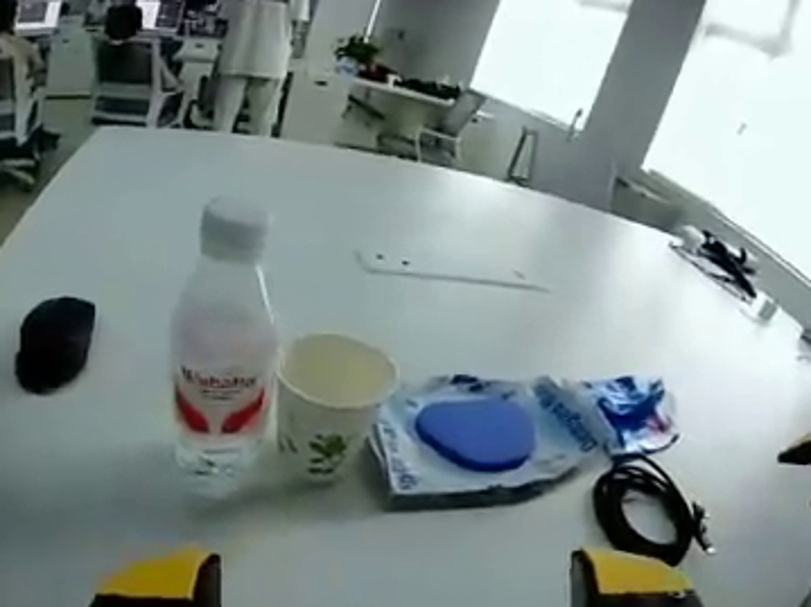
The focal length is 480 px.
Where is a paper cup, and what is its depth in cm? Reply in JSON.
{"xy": [335, 409], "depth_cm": 25.3}
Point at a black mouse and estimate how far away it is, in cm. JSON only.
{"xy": [55, 341], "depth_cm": 28.1}
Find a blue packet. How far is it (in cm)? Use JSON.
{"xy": [620, 411], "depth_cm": 44.3}
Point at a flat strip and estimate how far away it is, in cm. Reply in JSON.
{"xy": [452, 274], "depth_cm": 63.5}
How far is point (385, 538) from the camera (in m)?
0.285
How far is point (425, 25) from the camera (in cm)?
491.8
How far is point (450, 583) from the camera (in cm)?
27.0
